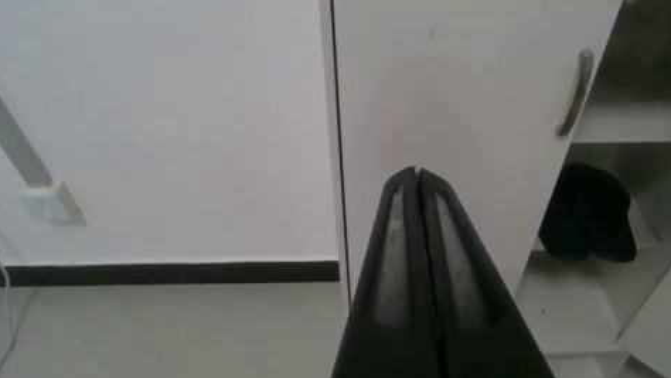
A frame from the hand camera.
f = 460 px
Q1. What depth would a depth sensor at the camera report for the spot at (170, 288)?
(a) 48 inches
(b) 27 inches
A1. (a) 48 inches

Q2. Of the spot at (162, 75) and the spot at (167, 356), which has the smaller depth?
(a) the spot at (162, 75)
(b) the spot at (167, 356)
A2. (a) the spot at (162, 75)

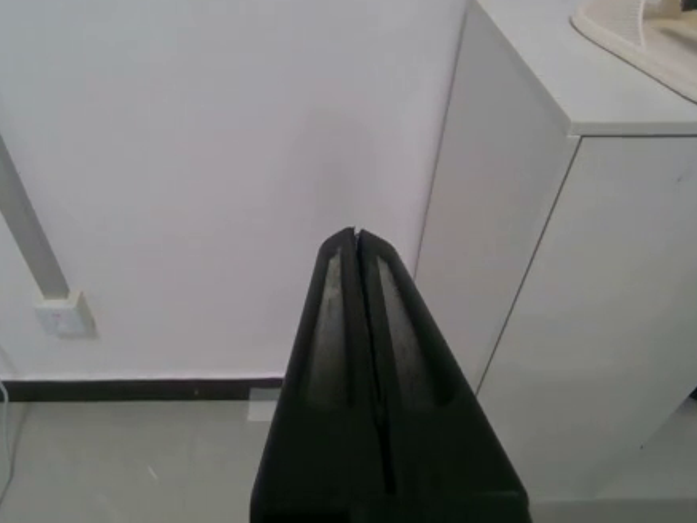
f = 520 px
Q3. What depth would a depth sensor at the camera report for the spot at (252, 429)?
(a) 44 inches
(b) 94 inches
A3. (a) 44 inches

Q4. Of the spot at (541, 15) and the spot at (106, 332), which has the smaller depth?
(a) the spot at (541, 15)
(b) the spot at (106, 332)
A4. (a) the spot at (541, 15)

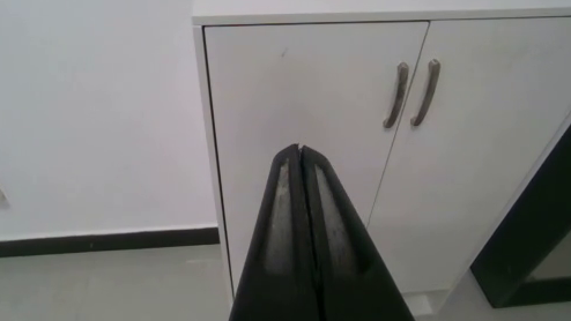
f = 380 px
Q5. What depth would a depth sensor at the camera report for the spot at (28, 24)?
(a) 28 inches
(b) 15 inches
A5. (a) 28 inches

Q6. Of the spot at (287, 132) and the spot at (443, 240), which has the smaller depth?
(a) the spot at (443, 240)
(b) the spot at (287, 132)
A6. (b) the spot at (287, 132)

